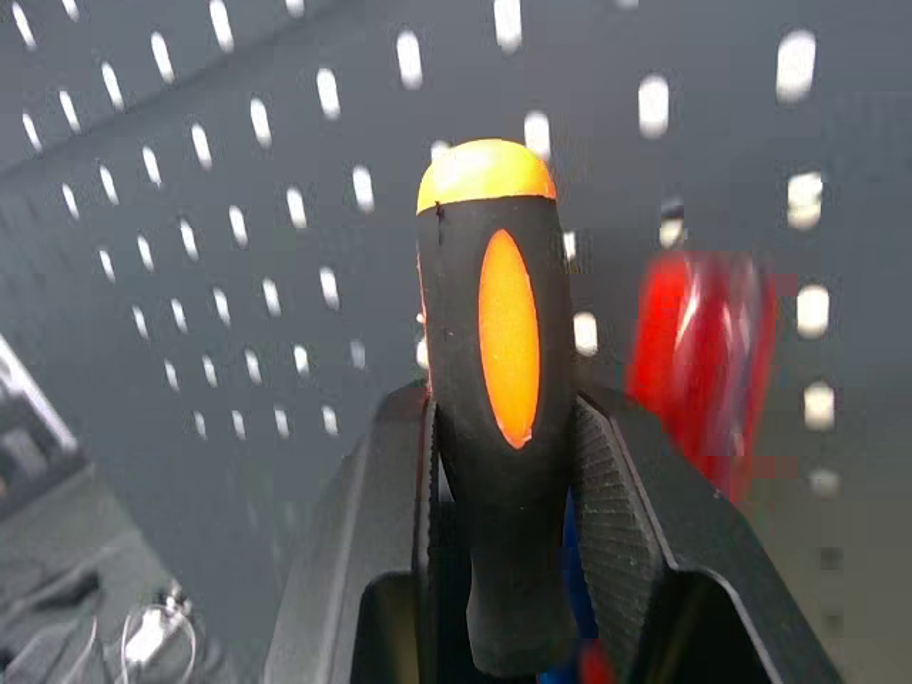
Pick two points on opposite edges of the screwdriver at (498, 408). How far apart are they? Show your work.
Physical size ≈ 2.0 cm
Endpoints: (438, 414), (573, 401)
Size in the image = sqrt((573 - 438)^2 + (414 - 401)^2) = 136 px
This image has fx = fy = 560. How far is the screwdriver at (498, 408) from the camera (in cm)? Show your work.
Distance from the camera = focal length * physical size / size in the image = 560 * 2.0 / 136 = 8.2 cm
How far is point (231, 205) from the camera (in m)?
0.163
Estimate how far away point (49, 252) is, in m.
0.204
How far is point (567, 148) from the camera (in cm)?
12.0
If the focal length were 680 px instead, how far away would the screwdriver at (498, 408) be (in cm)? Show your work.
Distance from the camera = focal length * physical size / size in the image = 680 * 2.0 / 136 = 10.0 cm
